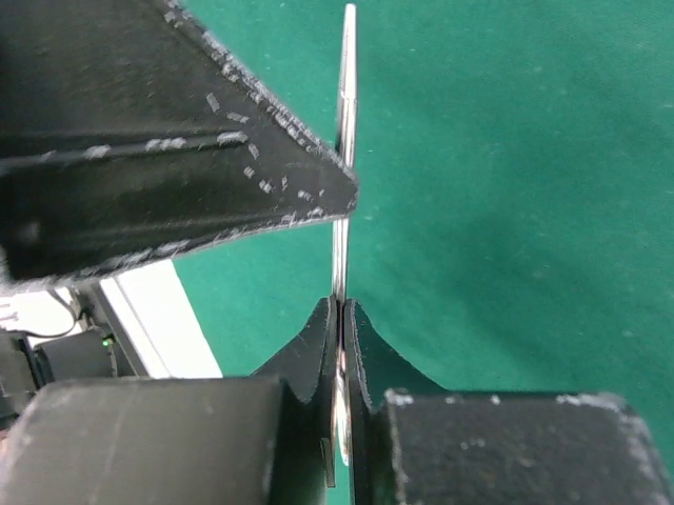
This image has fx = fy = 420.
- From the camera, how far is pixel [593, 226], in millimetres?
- Its depth is about 147 millimetres.
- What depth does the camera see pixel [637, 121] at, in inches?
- Approximately 5.3 inches.
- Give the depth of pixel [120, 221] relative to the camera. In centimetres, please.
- It's 8.1 centimetres away.
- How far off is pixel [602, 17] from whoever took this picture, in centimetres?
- 13.6 centimetres from the camera.
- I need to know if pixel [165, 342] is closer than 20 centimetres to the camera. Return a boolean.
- False
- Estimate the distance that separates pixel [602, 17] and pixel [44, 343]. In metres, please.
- 0.464 metres or so.
